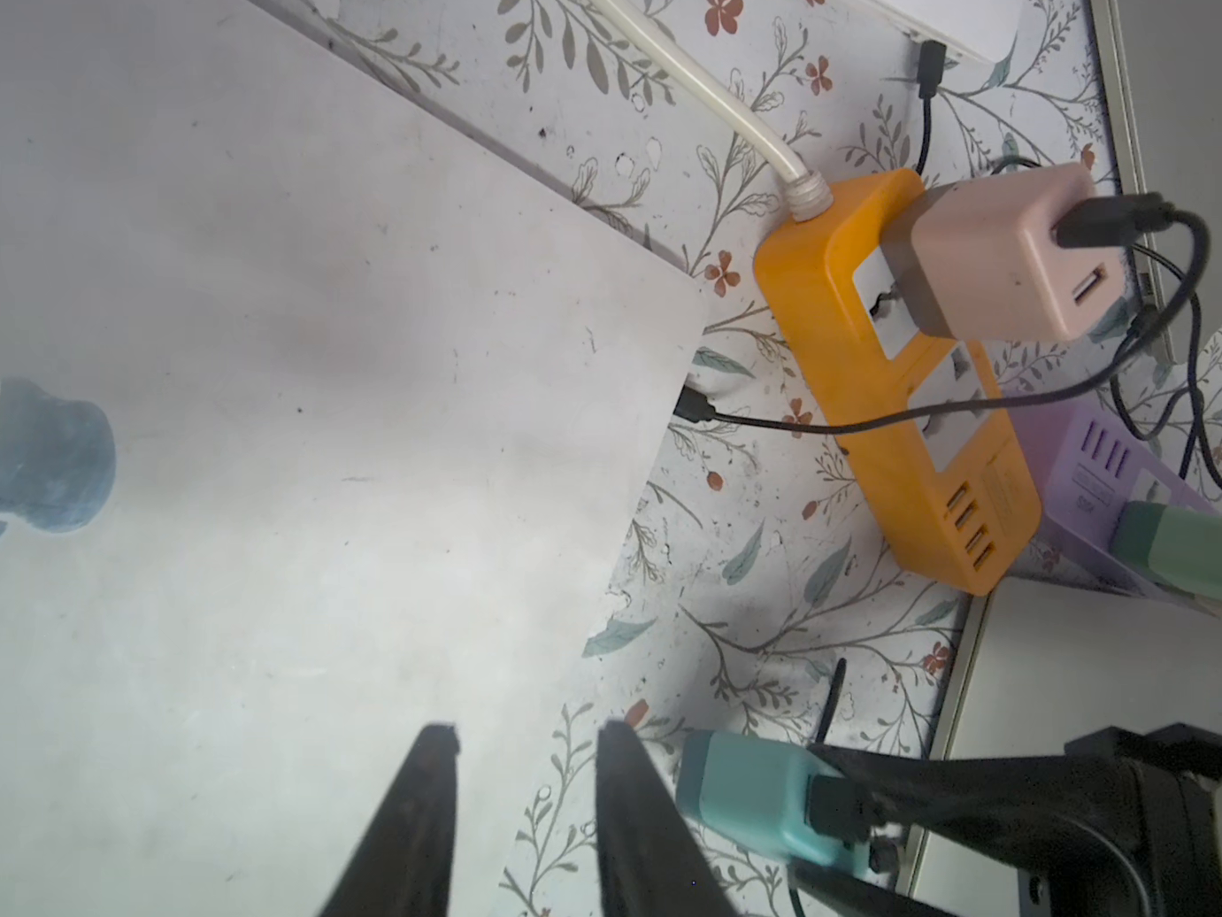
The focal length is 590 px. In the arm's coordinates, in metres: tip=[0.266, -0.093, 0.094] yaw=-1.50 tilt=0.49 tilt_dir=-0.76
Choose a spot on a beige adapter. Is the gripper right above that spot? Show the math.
Beige adapter: at (985, 276)
Going straight down, the gripper lands at: (543, 753)
Error right in the image: about 0.147 m
Error up in the image: about 0.076 m
Image right, in the arm's axes = (cos(yaw), sin(yaw)) = (cos(-1.50), sin(-1.50)) = (0.071, -0.997)
Image up, in the arm's axes = (-sin(yaw), cos(yaw)) = (0.997, 0.071)
Move = error right * image right + error up * image up = 0.147 * (0.071, -0.997) + 0.076 * (0.997, 0.071) = (0.086, -0.141) m
Goal = tip + move = (0.266, -0.093) + (0.086, -0.141) = (0.352, -0.234) m
Length of the move = sqrt(0.086^2 + (-0.141)^2) = 0.165 m
Lined up (within 0.02 m)? 0.165 >= 0.02, so no
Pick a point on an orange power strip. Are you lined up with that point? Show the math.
Orange power strip: at (944, 472)
Going straight down, the gripper lands at: (543, 753)
Error right in the image: about 0.177 m
Error up in the image: about 0.014 m
Image right, in the arm's axes = (cos(yaw), sin(yaw)) = (cos(-1.50), sin(-1.50)) = (0.071, -0.997)
Image up, in the arm's axes = (-sin(yaw), cos(yaw)) = (0.997, 0.071)
Move = error right * image right + error up * image up = 0.177 * (0.071, -0.997) + 0.014 * (0.997, 0.071) = (0.027, -0.175) m
Goal = tip + move = (0.266, -0.093) + (0.027, -0.175) = (0.293, -0.268) m
Length of the move = sqrt(0.027^2 + (-0.175)^2) = 0.177 m
Lined up (within 0.02 m)? 0.177 >= 0.02, so no
